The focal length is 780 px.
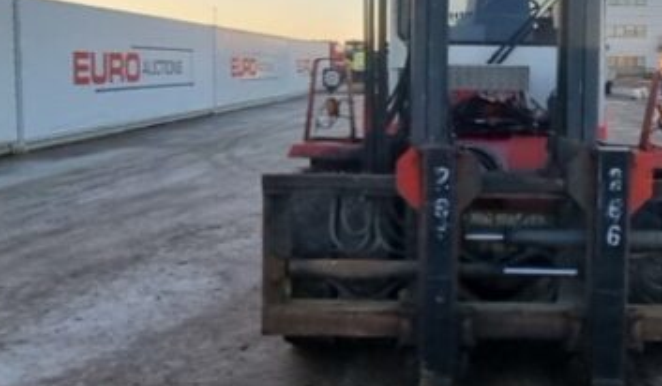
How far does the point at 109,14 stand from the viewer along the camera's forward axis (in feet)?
65.2

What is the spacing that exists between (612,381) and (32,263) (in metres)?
5.53

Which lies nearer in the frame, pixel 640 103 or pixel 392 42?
pixel 392 42

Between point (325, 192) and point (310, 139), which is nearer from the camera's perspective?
point (325, 192)

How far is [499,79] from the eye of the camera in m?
5.05

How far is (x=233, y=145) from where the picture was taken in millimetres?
17758

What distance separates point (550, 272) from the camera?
3769 millimetres

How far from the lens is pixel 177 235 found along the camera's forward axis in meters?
8.68

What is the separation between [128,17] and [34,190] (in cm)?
1018

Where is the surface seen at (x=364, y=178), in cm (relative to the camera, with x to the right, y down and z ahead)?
(19, -8, 413)

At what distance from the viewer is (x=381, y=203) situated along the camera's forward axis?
4591 millimetres

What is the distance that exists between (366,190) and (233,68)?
1073 inches

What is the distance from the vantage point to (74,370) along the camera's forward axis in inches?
194

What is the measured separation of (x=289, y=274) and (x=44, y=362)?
1765 millimetres

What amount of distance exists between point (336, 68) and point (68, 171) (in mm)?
9449

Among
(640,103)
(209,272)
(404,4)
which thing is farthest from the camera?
(640,103)

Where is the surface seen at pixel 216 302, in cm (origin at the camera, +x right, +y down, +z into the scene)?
(-83, 81, 618)

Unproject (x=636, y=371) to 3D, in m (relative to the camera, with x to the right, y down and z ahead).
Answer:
(1.80, 1.06, 4.45)

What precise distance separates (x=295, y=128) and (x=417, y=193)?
17.8 metres

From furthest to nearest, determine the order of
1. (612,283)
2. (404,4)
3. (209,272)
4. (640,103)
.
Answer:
(640,103)
(209,272)
(404,4)
(612,283)

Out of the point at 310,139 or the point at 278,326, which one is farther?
the point at 310,139

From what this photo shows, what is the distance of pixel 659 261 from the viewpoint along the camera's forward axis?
4.47 m

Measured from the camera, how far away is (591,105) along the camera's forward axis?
4098 millimetres
